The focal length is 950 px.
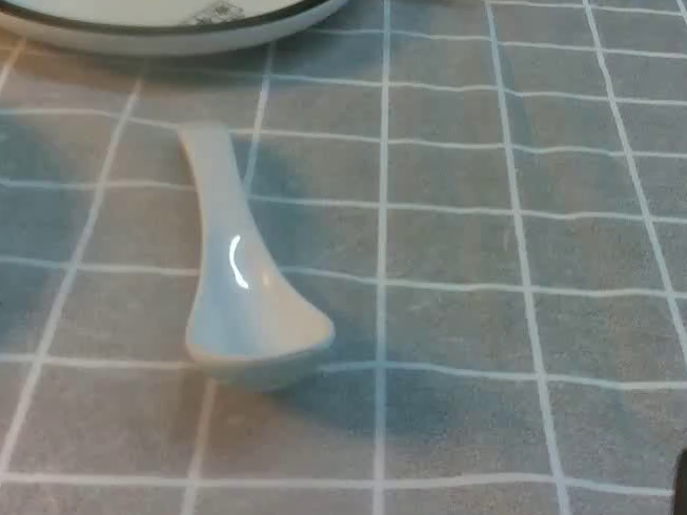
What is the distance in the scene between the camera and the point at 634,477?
255 mm

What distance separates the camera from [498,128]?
14.67 inches

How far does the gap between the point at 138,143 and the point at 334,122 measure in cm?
7.2

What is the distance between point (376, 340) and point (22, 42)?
0.680ft

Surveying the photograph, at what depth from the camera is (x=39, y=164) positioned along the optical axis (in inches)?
13.67

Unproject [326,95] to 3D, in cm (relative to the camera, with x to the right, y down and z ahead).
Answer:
(-0.6, -6.5, 38.4)

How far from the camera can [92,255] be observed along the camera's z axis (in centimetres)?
31.4

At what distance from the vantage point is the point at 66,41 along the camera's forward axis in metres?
0.378

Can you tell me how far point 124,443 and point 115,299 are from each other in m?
0.054

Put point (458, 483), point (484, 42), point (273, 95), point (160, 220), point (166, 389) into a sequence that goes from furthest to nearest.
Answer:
point (484, 42), point (273, 95), point (160, 220), point (166, 389), point (458, 483)

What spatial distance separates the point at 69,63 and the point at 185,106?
0.174 feet

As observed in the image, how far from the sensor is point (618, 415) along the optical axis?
270 millimetres

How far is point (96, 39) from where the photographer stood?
0.374 meters

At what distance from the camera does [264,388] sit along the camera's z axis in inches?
10.69

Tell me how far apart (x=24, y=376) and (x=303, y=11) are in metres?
0.184

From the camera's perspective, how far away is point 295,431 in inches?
10.45

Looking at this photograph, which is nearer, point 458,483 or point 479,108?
point 458,483

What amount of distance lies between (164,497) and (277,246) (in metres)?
0.098

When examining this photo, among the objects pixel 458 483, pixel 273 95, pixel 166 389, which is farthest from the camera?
pixel 273 95

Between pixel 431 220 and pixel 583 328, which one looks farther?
pixel 431 220

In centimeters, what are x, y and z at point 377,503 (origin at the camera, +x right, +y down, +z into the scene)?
(0.9, 6.4, 24.9)

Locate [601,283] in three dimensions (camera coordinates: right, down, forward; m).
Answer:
(0.085, 0.009, 0.310)
